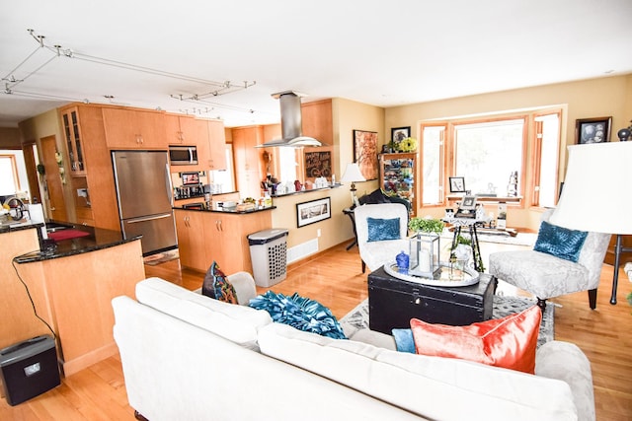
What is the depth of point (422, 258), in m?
2.60
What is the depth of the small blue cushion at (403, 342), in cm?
129.1
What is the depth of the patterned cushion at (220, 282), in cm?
185.3
